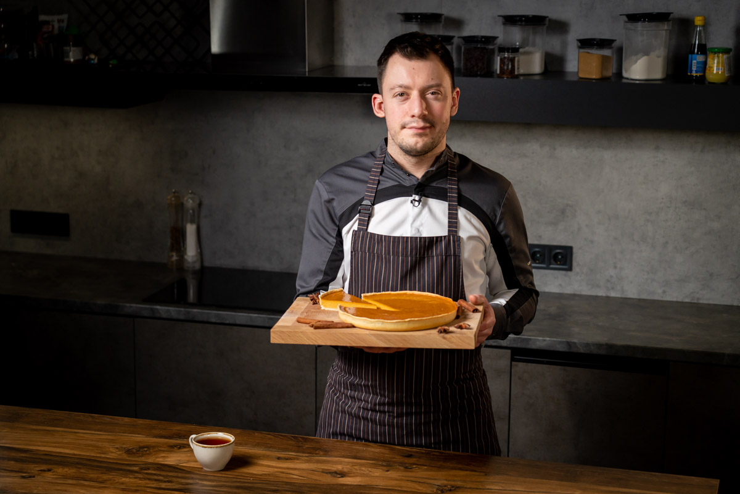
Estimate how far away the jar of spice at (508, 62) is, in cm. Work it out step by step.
Edges: (508, 46), (508, 78)
True size ~ 11.3 cm
Size in pixels = 78 - 46 = 32 px
Focal length ~ 770 px
Depth = focal length * true size / size in pixels = 770 * 11.3 / 32 = 271.9 cm
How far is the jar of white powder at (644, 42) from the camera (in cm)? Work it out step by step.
Edges: (647, 12), (647, 80)
True size ~ 23.5 cm
Size in pixels = 80 - 12 = 68 px
Depth = focal length * true size / size in pixels = 770 * 23.5 / 68 = 266.1 cm
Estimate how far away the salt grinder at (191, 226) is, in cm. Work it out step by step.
Edges: (192, 192), (192, 271)
True size ~ 34.6 cm
Size in pixels = 271 - 192 = 79 px
Depth = focal length * true size / size in pixels = 770 * 34.6 / 79 = 337.2 cm
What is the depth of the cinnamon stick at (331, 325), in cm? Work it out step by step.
Edges: (309, 324), (353, 325)
True size ~ 8.5 cm
Size in pixels = sqrt((353 - 309)**2 + (325 - 324)**2) = 44 px
Depth = focal length * true size / size in pixels = 770 * 8.5 / 44 = 148.8 cm
